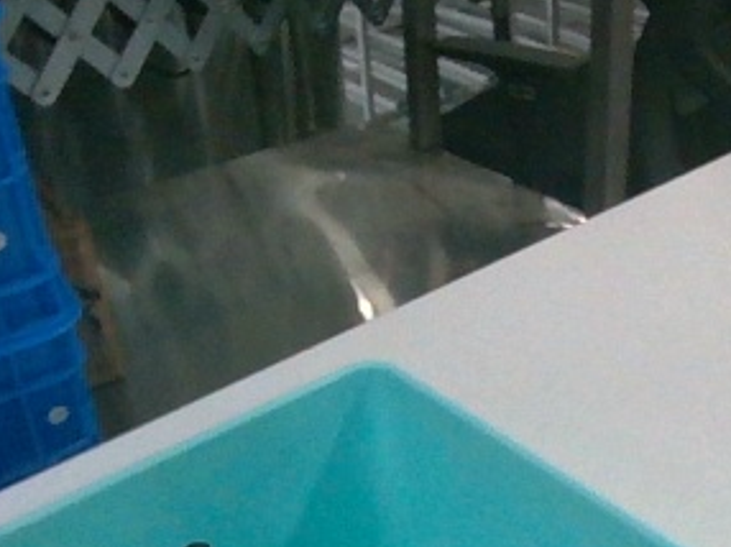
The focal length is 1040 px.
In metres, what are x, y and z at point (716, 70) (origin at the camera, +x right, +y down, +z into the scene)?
(0.488, -0.287, 1.402)

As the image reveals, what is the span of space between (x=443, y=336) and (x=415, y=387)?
0.790 ft

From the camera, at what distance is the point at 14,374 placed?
22.71 inches

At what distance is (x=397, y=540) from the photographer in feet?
1.42

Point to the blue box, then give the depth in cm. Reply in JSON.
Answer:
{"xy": [568, 532], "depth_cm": 33.3}

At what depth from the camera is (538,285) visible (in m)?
0.68

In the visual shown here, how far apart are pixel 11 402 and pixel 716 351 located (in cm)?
38.8

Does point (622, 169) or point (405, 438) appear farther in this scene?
point (622, 169)

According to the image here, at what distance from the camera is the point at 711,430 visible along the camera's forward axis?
518 mm

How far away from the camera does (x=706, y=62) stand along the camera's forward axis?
1.39 m

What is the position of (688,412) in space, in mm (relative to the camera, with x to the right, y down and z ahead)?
(172, 75, 535)

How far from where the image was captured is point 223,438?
0.38 metres

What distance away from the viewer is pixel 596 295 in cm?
65.6

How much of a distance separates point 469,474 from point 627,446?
169 mm

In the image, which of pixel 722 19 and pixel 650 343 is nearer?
pixel 650 343

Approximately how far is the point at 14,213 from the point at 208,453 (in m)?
0.23

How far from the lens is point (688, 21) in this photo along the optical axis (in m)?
1.34
